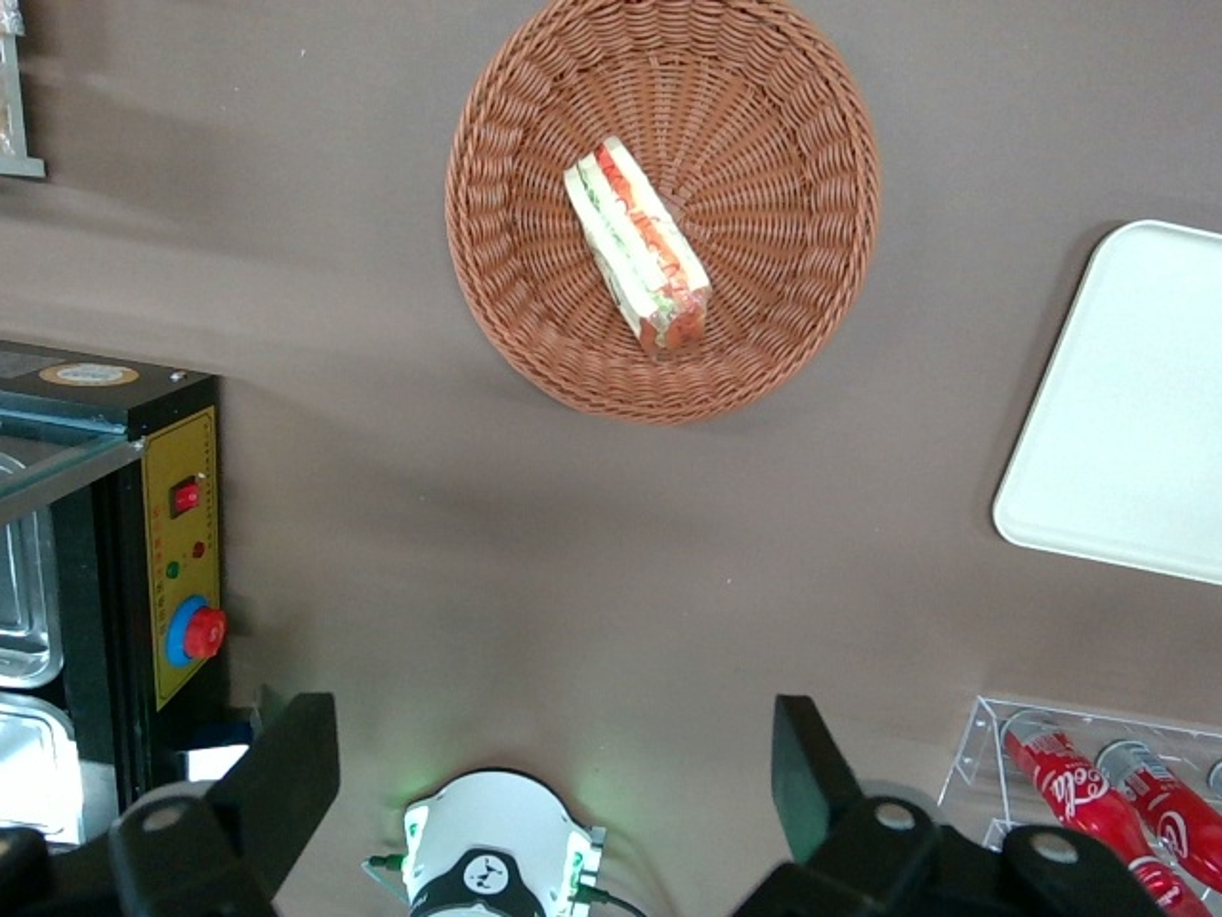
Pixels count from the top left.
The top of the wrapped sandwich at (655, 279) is 0.12 m above the tabletop.
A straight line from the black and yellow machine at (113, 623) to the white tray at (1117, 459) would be 0.79 m long.
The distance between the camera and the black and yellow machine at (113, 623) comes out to 0.53 m.
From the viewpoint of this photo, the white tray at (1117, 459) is 0.60 m away.
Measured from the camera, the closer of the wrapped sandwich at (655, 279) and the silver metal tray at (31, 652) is the wrapped sandwich.
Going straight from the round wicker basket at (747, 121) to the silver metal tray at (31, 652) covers 0.67 m.
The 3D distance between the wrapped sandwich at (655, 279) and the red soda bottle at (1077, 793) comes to 0.52 m.
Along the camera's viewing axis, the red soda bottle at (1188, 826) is 0.57 m out.
